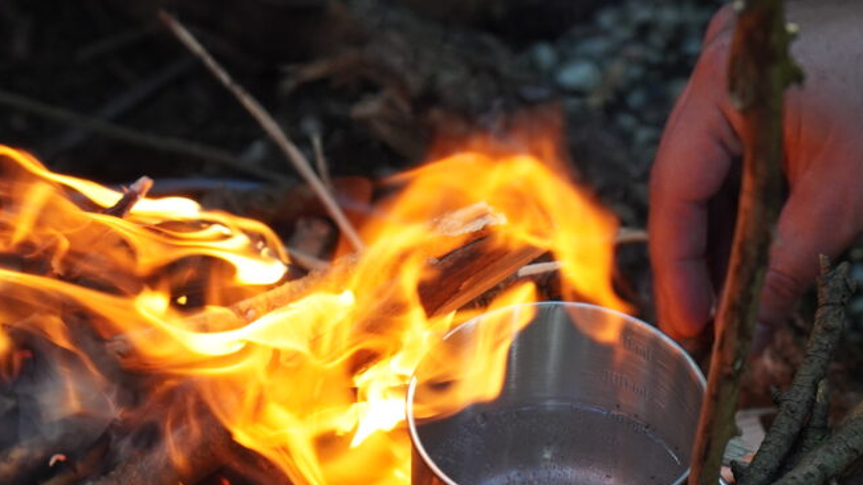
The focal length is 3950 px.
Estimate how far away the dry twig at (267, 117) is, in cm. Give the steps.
Opposite edges: (163, 9), (363, 245)
Real size ~ 10.0 cm
Apparent size = sqrt((363 - 163)**2 + (245 - 9)**2) = 309 px
Distance from the camera = focal length * real size / apparent size = 3950 * 10.0 / 309 = 127.8 cm
